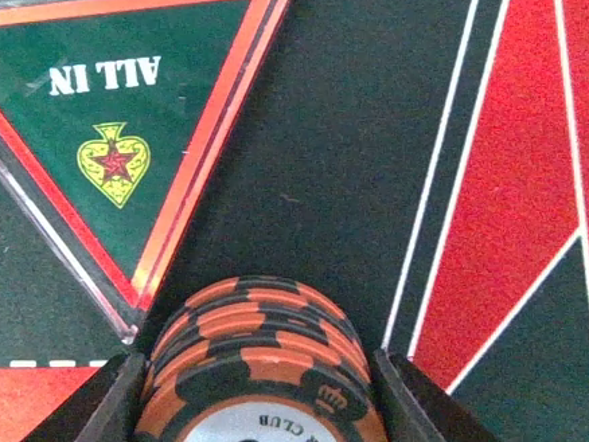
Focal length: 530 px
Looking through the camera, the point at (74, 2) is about 3.3 inches away.
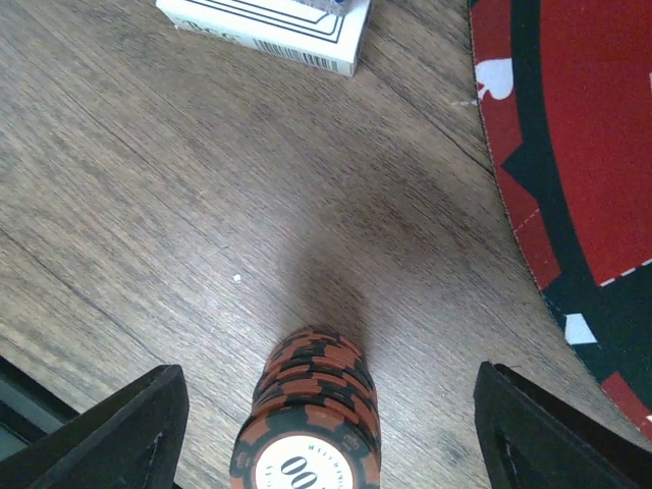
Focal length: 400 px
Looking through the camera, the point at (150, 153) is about 5.9 inches away.
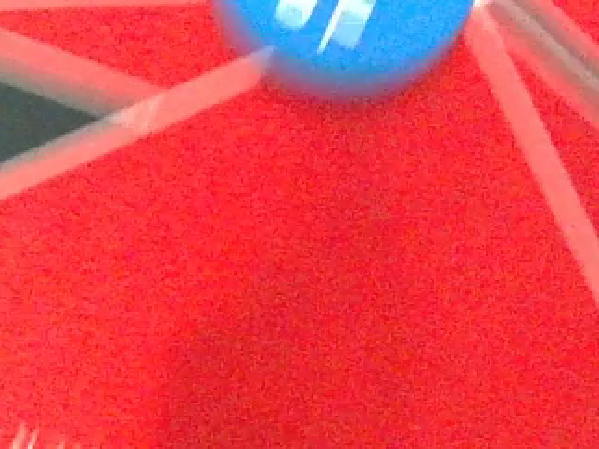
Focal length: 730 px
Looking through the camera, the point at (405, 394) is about 5.0 inches away.
